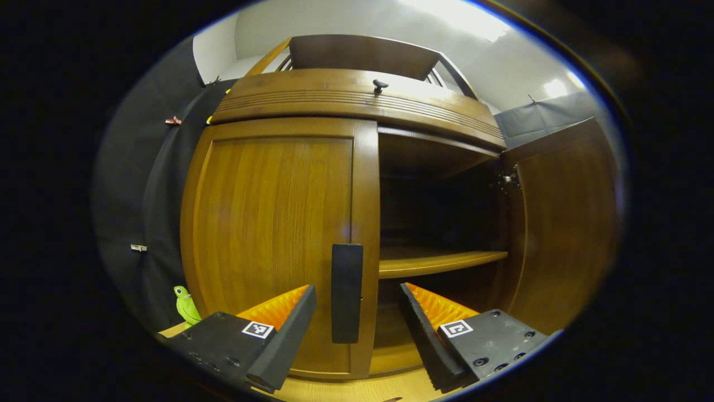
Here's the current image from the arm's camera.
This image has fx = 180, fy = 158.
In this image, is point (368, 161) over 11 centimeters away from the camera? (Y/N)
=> Y
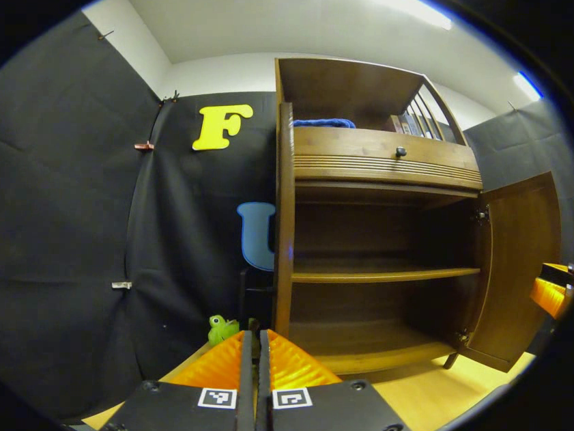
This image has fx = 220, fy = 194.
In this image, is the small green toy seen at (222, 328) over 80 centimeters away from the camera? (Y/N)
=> N
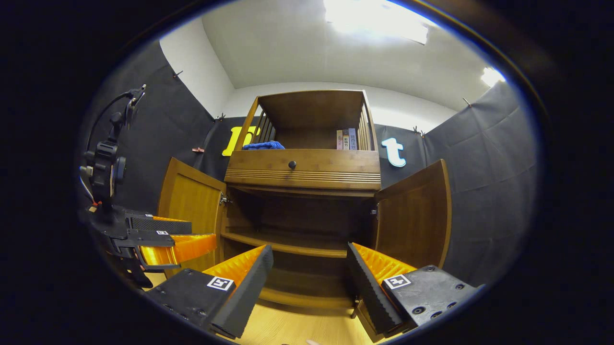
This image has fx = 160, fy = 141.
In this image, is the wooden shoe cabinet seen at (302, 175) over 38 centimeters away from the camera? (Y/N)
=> Y
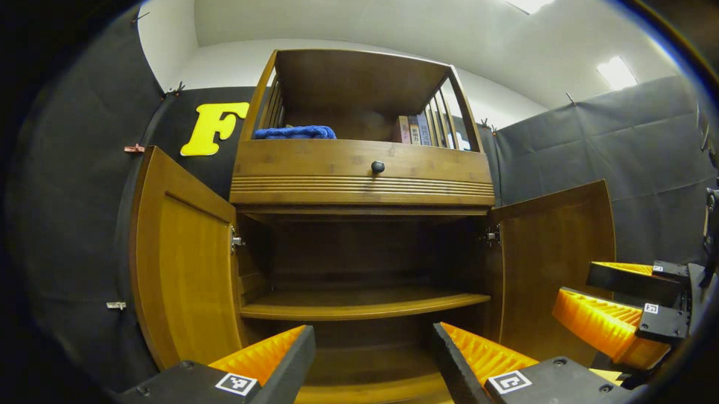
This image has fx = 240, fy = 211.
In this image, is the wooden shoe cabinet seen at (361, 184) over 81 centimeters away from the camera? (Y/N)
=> N
